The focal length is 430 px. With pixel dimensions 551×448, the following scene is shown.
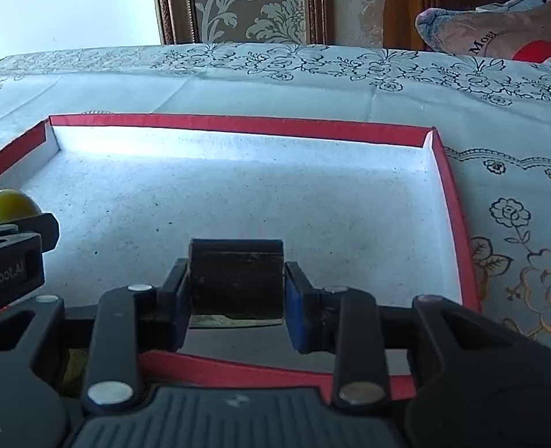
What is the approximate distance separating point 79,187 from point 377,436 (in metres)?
0.30

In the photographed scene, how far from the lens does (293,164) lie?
307 millimetres

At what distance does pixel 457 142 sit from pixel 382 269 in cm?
16.4

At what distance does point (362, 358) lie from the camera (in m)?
0.07

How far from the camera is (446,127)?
1.152ft

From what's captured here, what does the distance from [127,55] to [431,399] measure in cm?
63.9

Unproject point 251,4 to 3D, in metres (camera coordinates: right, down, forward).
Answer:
(-0.048, -0.495, 0.880)

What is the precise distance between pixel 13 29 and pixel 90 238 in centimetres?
77.2

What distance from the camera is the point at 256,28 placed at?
92.0 centimetres

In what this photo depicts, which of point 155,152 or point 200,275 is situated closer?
point 200,275

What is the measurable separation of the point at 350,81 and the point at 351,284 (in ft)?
0.95

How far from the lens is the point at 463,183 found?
285mm

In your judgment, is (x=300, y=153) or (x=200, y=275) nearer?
(x=200, y=275)

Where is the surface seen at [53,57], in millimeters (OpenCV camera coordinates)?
(-380, -278, 624)

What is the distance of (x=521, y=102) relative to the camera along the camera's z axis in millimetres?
387

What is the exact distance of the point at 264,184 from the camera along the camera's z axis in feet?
0.96

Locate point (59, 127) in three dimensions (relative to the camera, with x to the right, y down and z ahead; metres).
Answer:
(-0.187, -0.080, 0.331)

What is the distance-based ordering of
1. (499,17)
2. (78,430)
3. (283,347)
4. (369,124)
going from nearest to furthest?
(78,430) → (283,347) → (369,124) → (499,17)

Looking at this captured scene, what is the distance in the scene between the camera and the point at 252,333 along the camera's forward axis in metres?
0.20

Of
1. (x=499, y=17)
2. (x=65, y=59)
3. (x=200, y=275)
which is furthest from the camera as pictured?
(x=499, y=17)

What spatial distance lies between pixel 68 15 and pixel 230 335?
86.5cm

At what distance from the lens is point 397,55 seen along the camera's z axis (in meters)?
0.51
